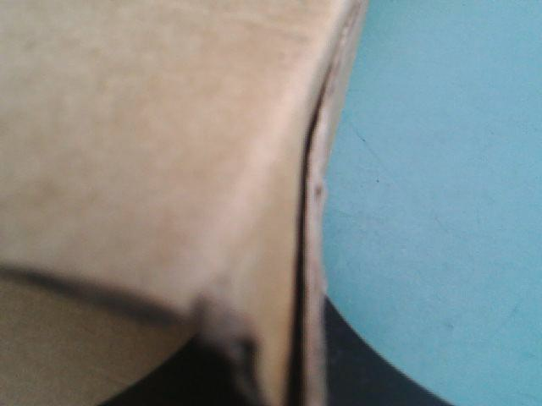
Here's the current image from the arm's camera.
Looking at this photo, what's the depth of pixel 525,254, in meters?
0.235 meters.
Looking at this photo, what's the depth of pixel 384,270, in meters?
0.239 meters.
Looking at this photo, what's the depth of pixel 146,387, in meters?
0.064 meters.
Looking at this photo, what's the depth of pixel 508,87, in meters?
0.254 meters.
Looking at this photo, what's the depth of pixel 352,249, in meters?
0.242 meters.
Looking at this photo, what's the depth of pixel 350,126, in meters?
0.258 meters.
